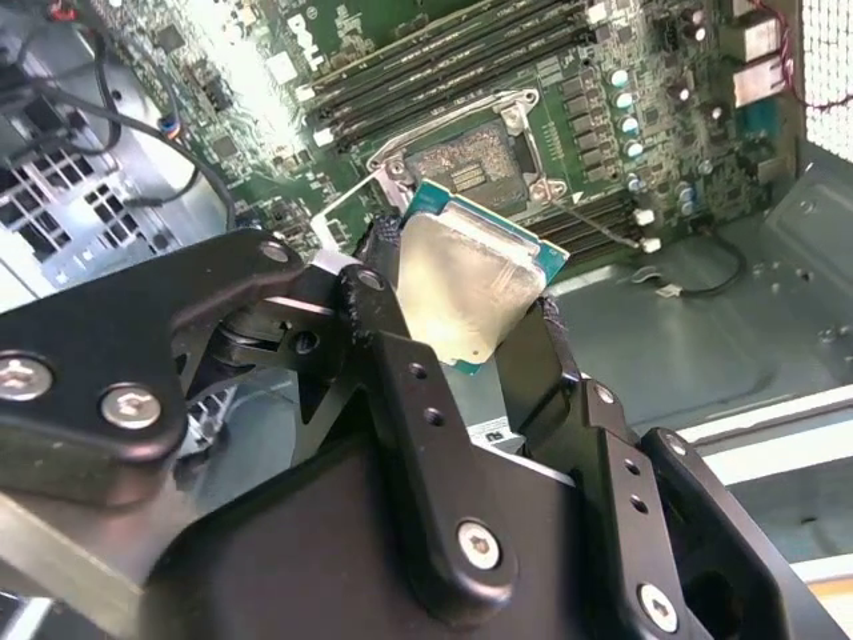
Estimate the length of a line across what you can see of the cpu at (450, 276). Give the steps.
Actual size ≈ 4.0 cm
Opposite edges: (399, 249), (522, 315)
Size in pixels = √((522 − 399)² + (315 − 249)²) = 140 px
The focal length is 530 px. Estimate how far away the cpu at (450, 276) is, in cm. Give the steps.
Depth = focal length × actual size / size in pixels = 530 × 4.0 / 140 = 15.1 cm
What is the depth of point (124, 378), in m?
0.063
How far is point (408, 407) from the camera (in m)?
0.078
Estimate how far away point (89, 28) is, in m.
0.264
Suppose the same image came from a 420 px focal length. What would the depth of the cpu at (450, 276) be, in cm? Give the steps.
Depth = focal length × actual size / size in pixels = 420 × 4.0 / 140 = 12.0 cm
